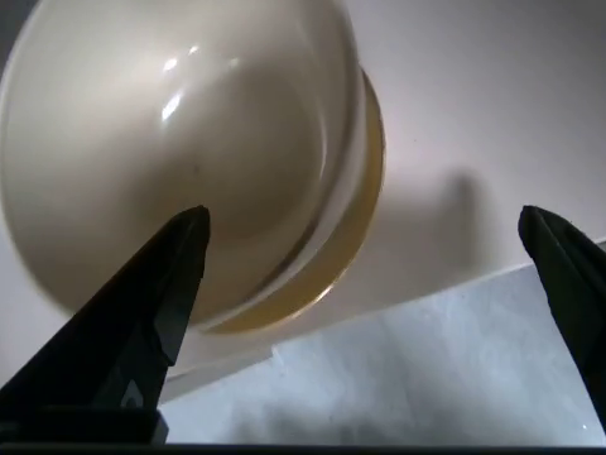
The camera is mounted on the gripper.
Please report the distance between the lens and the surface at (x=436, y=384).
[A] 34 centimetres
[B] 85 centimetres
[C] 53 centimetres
C
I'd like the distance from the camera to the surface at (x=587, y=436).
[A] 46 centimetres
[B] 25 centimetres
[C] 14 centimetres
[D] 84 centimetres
A
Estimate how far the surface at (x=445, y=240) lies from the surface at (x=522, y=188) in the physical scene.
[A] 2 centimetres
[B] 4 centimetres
B
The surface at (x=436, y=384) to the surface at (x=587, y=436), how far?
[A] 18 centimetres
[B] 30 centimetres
A
